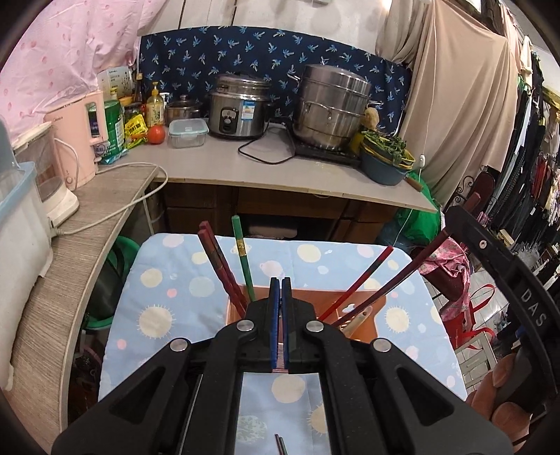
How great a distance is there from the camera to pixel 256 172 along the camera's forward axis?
0.643 m

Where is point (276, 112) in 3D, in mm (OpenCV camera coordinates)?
(-22, -608, 1034)

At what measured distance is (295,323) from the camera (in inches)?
3.31

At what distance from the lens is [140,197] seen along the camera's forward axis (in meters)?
0.435

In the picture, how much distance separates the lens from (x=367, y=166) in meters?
0.783

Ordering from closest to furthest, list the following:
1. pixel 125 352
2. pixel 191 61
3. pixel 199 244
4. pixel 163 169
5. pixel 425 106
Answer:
1. pixel 125 352
2. pixel 199 244
3. pixel 163 169
4. pixel 191 61
5. pixel 425 106

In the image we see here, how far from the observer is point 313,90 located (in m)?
0.658

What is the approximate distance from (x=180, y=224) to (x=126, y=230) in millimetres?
243

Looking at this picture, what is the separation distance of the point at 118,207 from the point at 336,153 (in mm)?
761

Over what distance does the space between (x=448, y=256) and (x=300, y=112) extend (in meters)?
1.036

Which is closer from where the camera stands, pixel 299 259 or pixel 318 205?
pixel 299 259

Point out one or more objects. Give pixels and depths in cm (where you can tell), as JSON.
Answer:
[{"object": "rice cooker", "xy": [240, 106], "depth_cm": 70.5}, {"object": "pink kettle", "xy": [79, 134]}, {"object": "navy leaf-print cloth", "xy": [265, 52], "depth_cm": 77.0}, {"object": "tabletop", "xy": [168, 290], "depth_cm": 34.2}, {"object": "beige drape", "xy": [455, 104]}, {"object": "grey counter", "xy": [280, 172], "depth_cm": 67.2}]

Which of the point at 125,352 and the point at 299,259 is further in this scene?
the point at 299,259

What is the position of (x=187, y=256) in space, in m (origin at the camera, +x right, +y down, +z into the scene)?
(-0.191, 0.059, 0.411)

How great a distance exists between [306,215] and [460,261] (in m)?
0.925

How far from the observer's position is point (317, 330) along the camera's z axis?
7.5 cm

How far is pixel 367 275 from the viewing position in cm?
21.8

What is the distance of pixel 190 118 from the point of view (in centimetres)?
83.0
